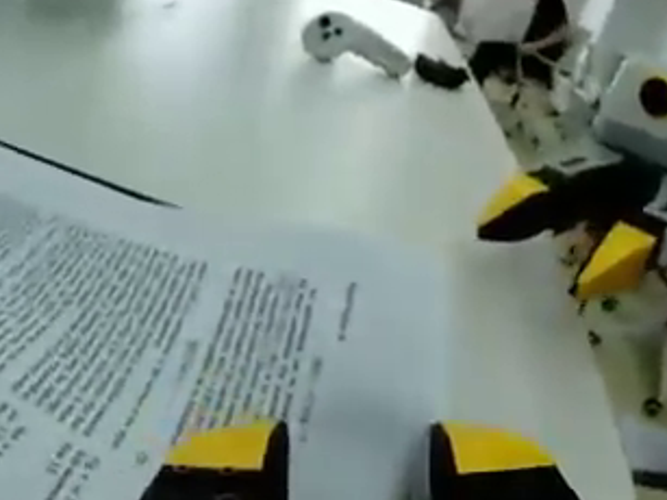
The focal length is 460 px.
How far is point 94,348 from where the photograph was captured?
13.0cm

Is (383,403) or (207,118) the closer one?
(383,403)

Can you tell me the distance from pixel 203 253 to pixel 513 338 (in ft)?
0.470

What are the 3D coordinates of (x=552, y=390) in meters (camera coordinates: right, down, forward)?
(0.095, 0.062, 0.178)

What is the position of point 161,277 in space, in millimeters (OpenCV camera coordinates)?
(-64, 10, 164)

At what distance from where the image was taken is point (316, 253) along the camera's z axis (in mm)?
201

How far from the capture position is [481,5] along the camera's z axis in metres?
4.244

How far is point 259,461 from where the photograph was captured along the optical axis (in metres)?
0.087

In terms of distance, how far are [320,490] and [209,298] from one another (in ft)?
0.259

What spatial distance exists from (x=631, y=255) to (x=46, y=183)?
264 millimetres

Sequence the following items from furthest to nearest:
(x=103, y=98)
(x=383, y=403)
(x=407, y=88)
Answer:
(x=407, y=88), (x=103, y=98), (x=383, y=403)

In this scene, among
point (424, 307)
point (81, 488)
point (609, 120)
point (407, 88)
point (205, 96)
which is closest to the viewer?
point (81, 488)

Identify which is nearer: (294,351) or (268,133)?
(294,351)

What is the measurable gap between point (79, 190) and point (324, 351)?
13.4cm

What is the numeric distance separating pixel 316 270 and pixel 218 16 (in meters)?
0.531

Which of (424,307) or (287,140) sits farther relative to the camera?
(287,140)

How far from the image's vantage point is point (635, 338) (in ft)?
5.036

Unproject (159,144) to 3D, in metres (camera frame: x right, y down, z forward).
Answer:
(-0.103, -0.061, 0.254)

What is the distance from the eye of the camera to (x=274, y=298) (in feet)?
0.564

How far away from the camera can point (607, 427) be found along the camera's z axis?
0.166m

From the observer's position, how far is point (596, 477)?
144mm

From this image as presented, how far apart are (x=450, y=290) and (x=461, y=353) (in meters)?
0.039

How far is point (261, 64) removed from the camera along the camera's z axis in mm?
429
